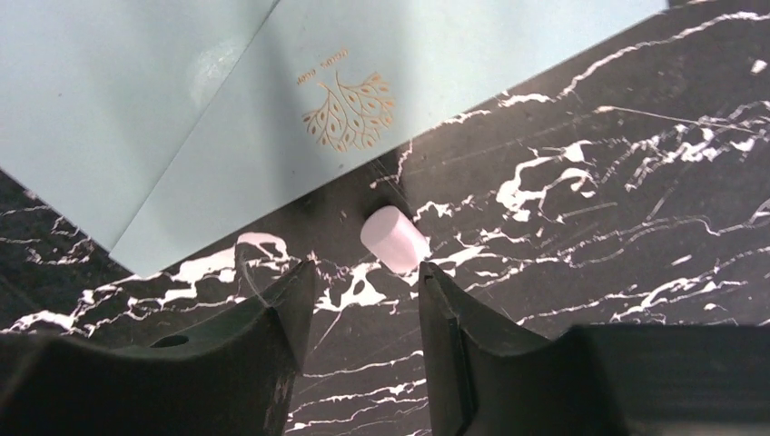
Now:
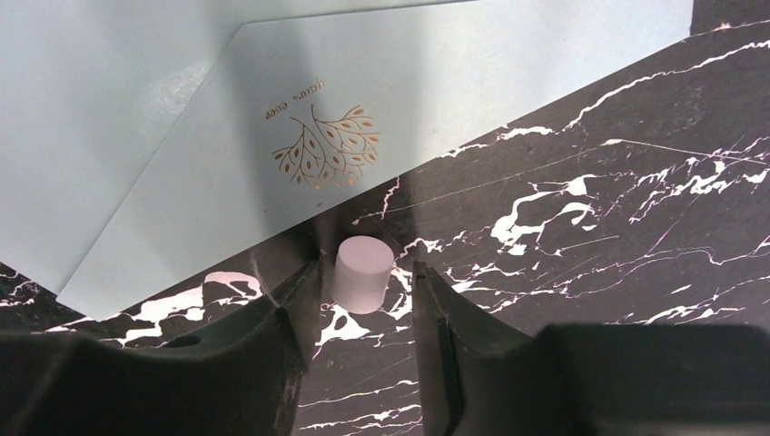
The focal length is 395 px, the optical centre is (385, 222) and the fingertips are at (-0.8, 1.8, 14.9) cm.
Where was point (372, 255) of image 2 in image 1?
[387, 222]
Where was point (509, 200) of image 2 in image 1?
[512, 165]
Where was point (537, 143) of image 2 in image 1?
[535, 110]
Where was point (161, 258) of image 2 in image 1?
[199, 218]
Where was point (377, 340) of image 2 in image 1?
[392, 306]
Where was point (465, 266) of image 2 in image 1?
[473, 231]
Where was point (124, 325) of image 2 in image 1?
[164, 285]
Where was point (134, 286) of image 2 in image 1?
[175, 245]
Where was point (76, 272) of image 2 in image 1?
[127, 230]
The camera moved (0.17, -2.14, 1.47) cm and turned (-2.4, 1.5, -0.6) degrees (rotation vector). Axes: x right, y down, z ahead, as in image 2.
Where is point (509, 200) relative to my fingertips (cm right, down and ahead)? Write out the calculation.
Match in image 1: (512, 165)
Lens distortion: small
With the camera's turn undone = (512, 165) rotated by (2.4, -1.5, 0.6) degrees = (502, 150)
Disparity in y = 150 - 200 = -50 px
Pixels from centre = 150 - 222 = -72 px
Depth = (focal length * move down - pixels from centre * move ahead) / disparity = (395 * (-2.14) - (-72) * 1.47) / (-50) = (-845.3 - (-105.84)) / (-50) = -739.46 / (-50) = 14.8 cm
Right of the camera = (x - centre x) * depth / focal length = (509 - 385) * 14.8 / 395 = 4.6 cm
Down from the camera = (y - centre y) * depth / focal length = (200 - 222) * 14.8 / 395 = -0.8 cm
Offset = (right, down, depth) - fingertips = (4.6, -0.8, 14.8) - (-0.8, 1.8, 14.9) = (5.4, -2.6, -0.1) cm
Between the fingers? no
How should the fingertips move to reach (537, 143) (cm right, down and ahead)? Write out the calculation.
Match in image 1: (535, 110)
Lens distortion: small
With the camera's turn undone = (535, 110) rotated by (2.4, -1.5, 0.6) degrees = (526, 95)
Disparity in y = 95 - 143 = -48 px
Pixels from centre = 95 - 222 = -127 px
Depth = (focal length * move down - pixels from centre * move ahead) / disparity = (395 * (-2.14) - (-127) * 1.47) / (-48) = (-845.3 - (-186.69)) / (-48) = -658.61 / (-48) = 13.7 cm
Right of the camera = (x - centre x) * depth / focal length = (537 - 385) * 13.7 / 395 = 5.3 cm
Down from the camera = (y - centre y) * depth / focal length = (143 - 222) * 13.7 / 395 = -2.7 cm
Offset = (right, down, depth) - fingertips = (5.3, -2.7, 13.7) - (-0.8, 1.8, 14.9) = (6.1, -4.5, -1.2) cm
Between the fingers? no
